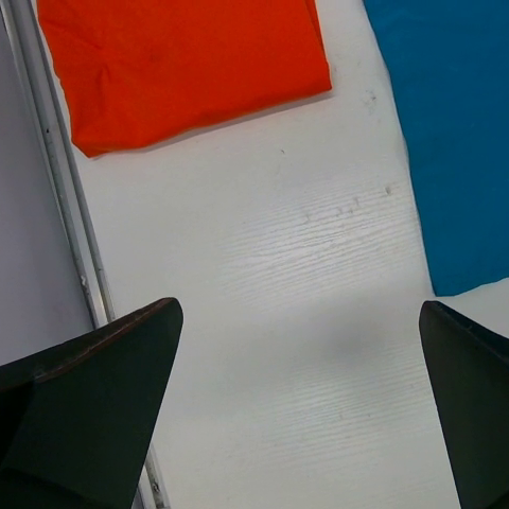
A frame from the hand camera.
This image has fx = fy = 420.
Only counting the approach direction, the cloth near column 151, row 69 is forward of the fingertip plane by 284 mm.
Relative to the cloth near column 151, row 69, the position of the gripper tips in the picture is lower.
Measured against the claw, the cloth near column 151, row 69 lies left.
